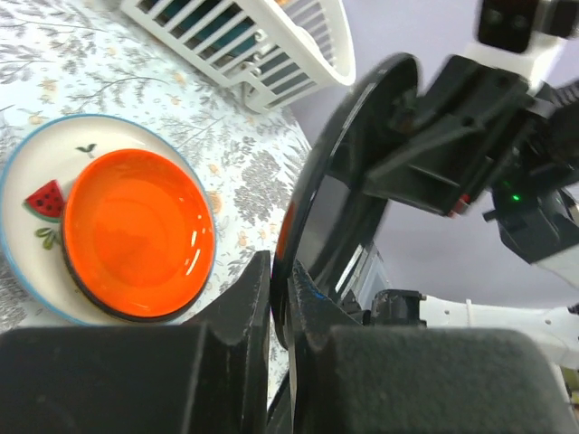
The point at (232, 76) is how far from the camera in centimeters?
50.4 cm.
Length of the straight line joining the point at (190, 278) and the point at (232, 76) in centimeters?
30.8 cm.
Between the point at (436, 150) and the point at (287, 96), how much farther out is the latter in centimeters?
31.4 cm.
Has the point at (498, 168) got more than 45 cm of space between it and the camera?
Nope.
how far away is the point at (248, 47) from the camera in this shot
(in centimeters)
45.3 cm.
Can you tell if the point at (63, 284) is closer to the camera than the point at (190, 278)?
Yep.
